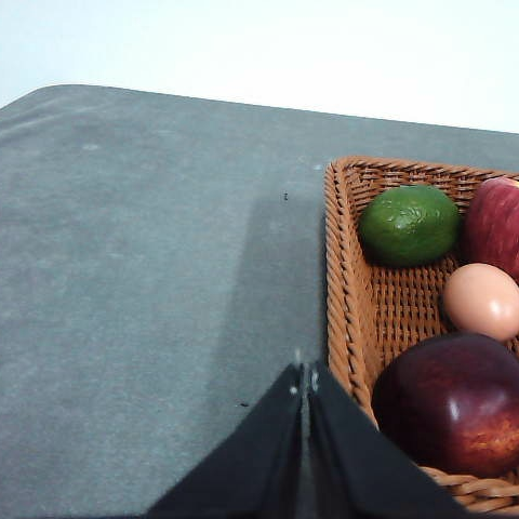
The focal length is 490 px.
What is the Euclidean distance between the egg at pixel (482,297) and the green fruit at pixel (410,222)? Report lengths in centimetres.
It's about 7.4 centimetres.
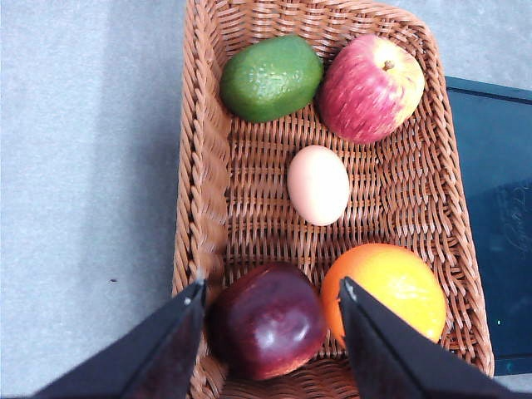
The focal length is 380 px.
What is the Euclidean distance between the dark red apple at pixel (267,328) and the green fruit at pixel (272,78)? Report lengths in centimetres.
It's about 15.9 centimetres.
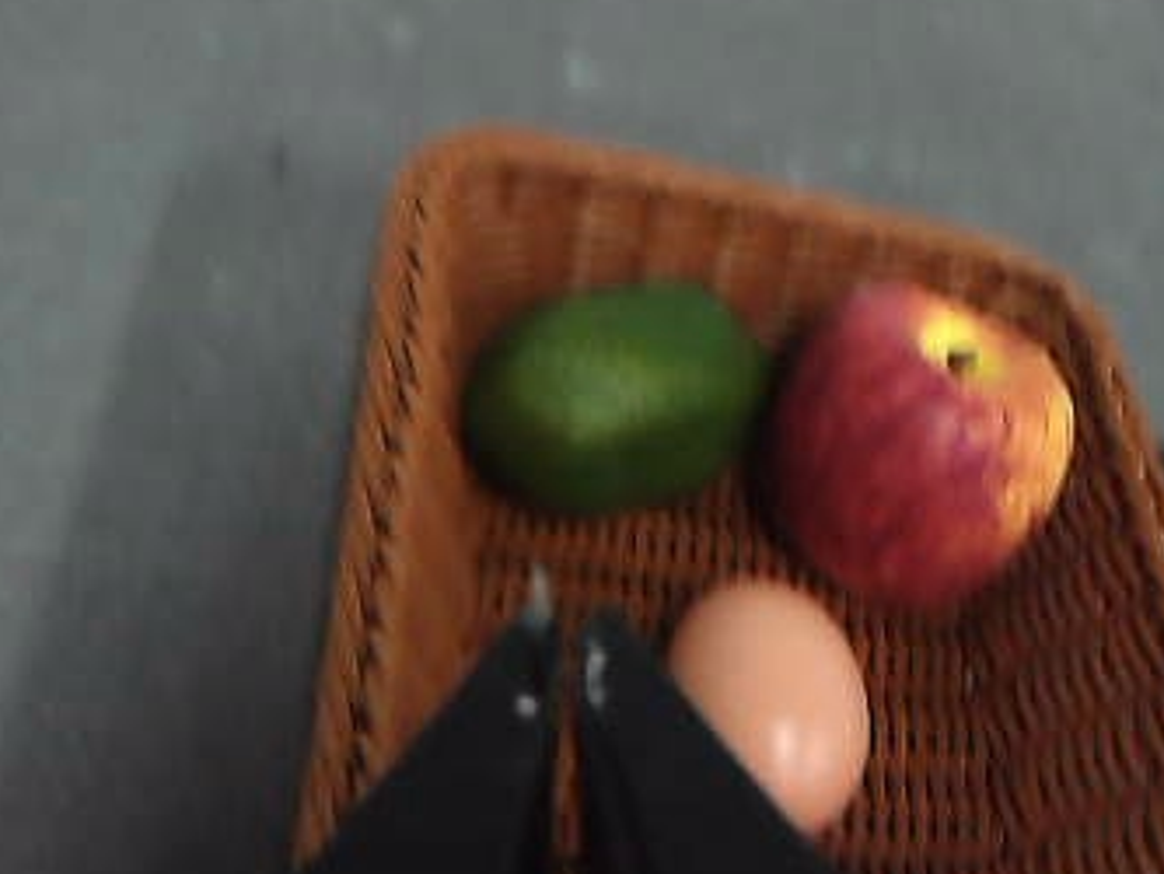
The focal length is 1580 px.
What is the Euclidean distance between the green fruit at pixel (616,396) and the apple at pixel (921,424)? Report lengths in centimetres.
It's about 6.9 centimetres.
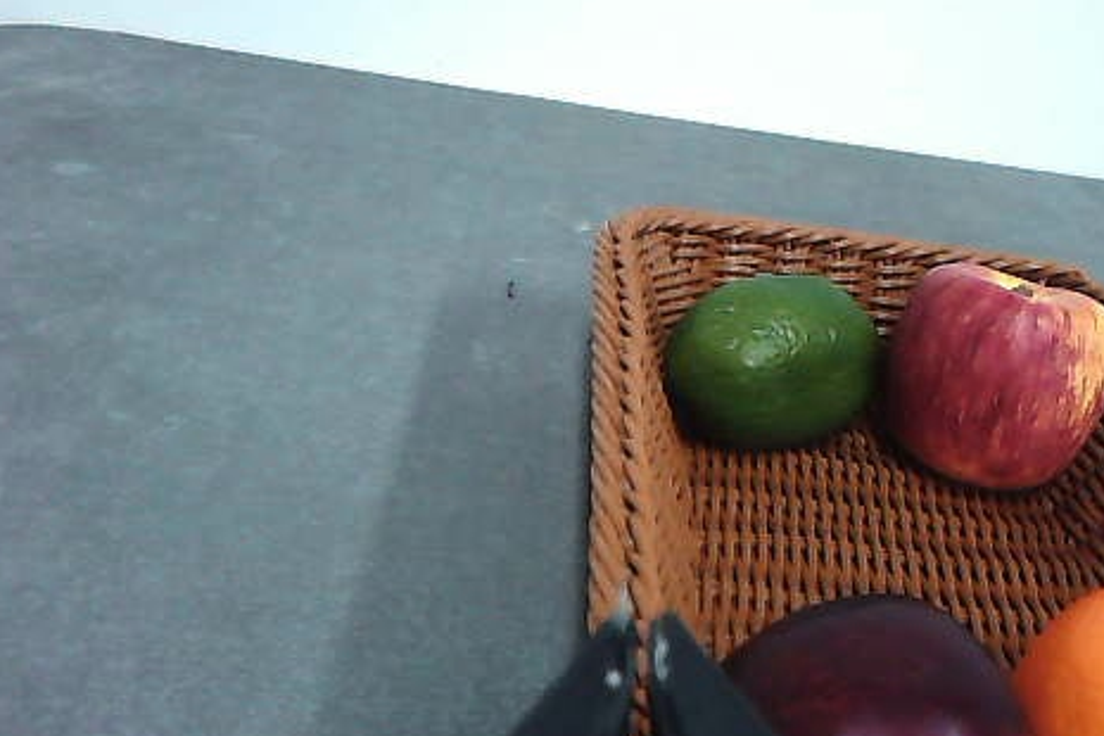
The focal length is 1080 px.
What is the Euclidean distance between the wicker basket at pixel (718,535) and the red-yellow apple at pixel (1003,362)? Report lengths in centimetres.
It's about 10.3 centimetres.
